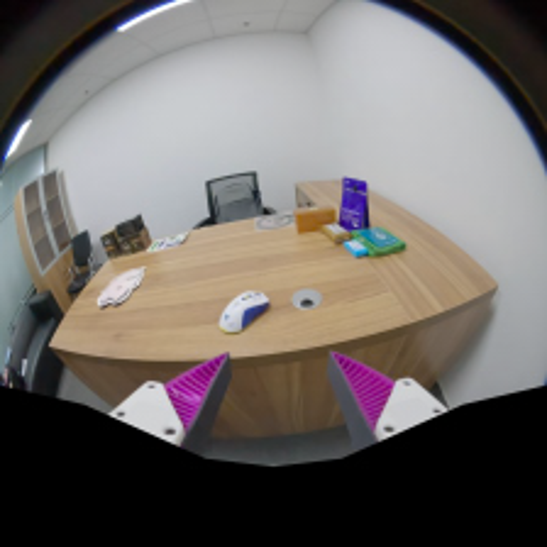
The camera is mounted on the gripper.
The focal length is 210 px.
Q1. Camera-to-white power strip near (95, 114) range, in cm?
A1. Not in this picture.

Q2. So which is further, the spot at (142, 152) or the wooden table near (367, 306)?
A2. The spot at (142, 152).

Q3. Can you measure the spot at (201, 172) to the white mouse near (245, 311), in cm?
A3. Approximately 186.7 cm.

Q4. In terms of distance from the camera, does the spot at (228, 260) exceed the spot at (362, 172)?
A4. No.

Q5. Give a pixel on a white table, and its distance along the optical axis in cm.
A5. Not in the image.

Q6. Work out how far the small round grommet near (306, 299) is from the camera's viewpoint. In cm, please.
A6. Approximately 46.7 cm.

